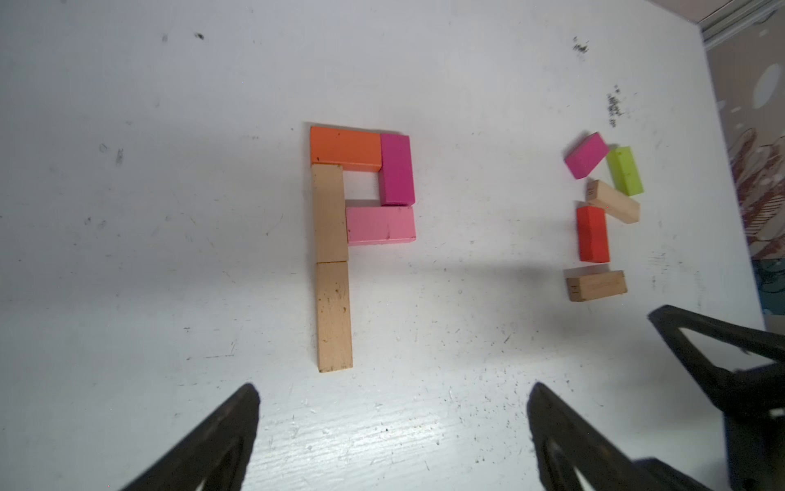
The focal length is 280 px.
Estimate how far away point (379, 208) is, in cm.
23.4
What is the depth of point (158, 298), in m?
0.186
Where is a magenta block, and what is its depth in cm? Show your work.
Pixel: (397, 170)
Endpoints: (392, 133), (398, 205)
Size in pixels = sqrt((398 - 392)^2 + (205 - 133)^2) = 72 px
Real size ≈ 6.2 cm
Distance from the camera = focal length * real size / size in pixels = 280 * 6.2 / 72 = 24.1 cm
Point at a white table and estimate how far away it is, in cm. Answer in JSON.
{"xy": [127, 254], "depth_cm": 18.5}
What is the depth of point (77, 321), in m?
0.171
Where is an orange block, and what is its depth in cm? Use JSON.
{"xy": [345, 146], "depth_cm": 23.2}
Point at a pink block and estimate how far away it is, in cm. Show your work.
Pixel: (380, 225)
Endpoints: (347, 226), (414, 222)
Size in pixels = sqrt((414 - 347)^2 + (226 - 222)^2) = 67 px
Real size ≈ 5.9 cm
Distance from the camera = focal length * real size / size in pixels = 280 * 5.9 / 67 = 24.7 cm
